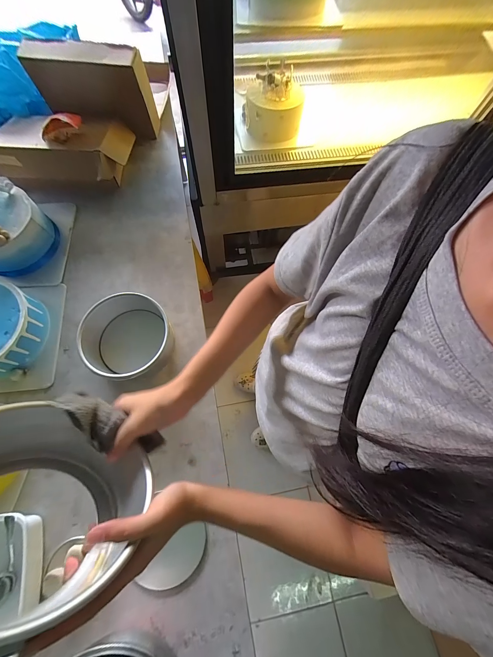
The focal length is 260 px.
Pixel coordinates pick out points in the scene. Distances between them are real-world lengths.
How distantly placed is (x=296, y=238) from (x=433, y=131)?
0.560 ft

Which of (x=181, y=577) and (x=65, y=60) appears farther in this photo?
(x=65, y=60)

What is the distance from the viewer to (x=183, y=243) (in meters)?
0.747

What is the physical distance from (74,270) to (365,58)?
1.647 metres

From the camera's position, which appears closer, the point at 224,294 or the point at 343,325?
the point at 343,325

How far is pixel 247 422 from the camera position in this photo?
1.248 m

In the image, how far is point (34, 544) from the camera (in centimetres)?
49.5

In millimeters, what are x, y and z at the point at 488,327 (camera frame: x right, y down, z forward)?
(129, 0, 140)

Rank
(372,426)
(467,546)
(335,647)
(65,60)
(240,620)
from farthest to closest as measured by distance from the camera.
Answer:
(335,647), (65,60), (240,620), (372,426), (467,546)

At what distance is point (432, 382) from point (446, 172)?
5.46 inches

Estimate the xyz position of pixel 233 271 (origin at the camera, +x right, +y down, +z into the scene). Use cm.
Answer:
(-6.7, -29.3, 135.5)

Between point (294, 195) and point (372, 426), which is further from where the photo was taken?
point (294, 195)

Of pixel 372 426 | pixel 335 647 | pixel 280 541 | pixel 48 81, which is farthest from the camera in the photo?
pixel 335 647

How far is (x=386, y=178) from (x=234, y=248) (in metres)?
1.239

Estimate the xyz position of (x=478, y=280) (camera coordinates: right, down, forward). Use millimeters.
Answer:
(129, -27, 147)

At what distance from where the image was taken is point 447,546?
15.7cm

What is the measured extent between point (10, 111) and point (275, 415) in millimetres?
1105

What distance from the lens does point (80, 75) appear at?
0.733 m

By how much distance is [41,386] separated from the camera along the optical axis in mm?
606

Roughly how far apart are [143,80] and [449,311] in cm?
97.2

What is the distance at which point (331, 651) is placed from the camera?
1.008 metres

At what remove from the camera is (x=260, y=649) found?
3.164ft

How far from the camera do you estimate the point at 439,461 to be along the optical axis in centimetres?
16.7
